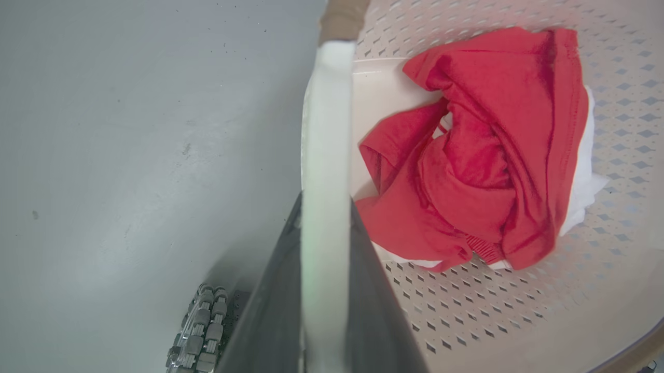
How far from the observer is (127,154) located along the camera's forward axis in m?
0.382

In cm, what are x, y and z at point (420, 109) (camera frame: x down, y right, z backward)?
(-7.5, 9.6, -27.5)

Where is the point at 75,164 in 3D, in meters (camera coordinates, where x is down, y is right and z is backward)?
(-0.022, -0.391, -0.371)

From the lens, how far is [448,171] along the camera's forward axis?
0.238 metres

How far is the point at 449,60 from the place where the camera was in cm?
23.6

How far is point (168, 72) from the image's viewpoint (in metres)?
0.382

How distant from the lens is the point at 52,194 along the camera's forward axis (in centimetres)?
37.0

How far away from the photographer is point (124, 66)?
37.1cm

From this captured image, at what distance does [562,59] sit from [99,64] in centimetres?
57.6

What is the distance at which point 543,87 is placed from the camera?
229 millimetres

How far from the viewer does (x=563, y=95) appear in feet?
0.718

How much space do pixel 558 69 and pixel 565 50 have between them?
0.054 ft

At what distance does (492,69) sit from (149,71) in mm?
456

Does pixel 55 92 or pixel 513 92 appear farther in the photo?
pixel 55 92

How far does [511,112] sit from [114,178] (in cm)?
52.5

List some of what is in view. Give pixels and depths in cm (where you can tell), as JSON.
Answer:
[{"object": "laundry basket", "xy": [493, 311]}, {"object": "white loop handle", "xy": [328, 103]}, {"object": "crumpled red garment", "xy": [483, 155], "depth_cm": 24.3}, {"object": "white cloth", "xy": [583, 176]}]

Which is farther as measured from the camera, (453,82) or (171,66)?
(171,66)
